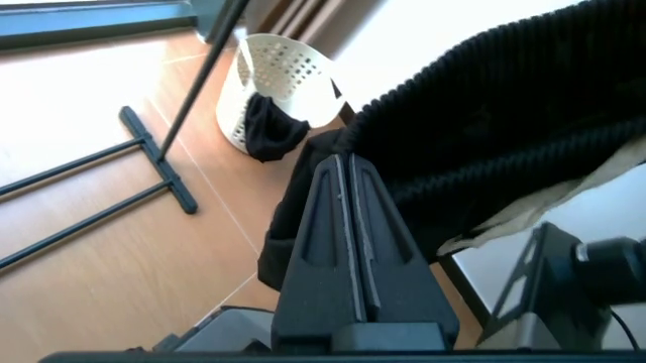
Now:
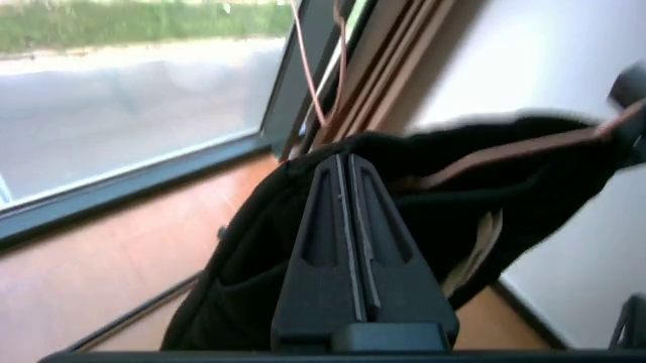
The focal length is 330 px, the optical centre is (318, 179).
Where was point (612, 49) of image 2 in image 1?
out of view
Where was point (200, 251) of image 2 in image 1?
[100, 133]
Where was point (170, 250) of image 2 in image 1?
[54, 125]
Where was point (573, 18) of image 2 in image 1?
out of view
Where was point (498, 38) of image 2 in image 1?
out of view
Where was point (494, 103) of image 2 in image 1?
[453, 16]
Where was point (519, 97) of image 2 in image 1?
[480, 14]
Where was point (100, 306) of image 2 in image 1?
out of view
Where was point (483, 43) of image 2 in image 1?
out of view
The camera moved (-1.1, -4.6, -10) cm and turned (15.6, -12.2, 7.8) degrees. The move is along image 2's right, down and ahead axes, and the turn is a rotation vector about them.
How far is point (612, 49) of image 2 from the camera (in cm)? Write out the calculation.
Same point in image 1: out of view, so can't triangulate
Depth by eye ≈ 100.2 cm
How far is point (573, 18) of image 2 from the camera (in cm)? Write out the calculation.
Same point in image 1: out of view, so can't triangulate
Depth by eye ≈ 102.9 cm
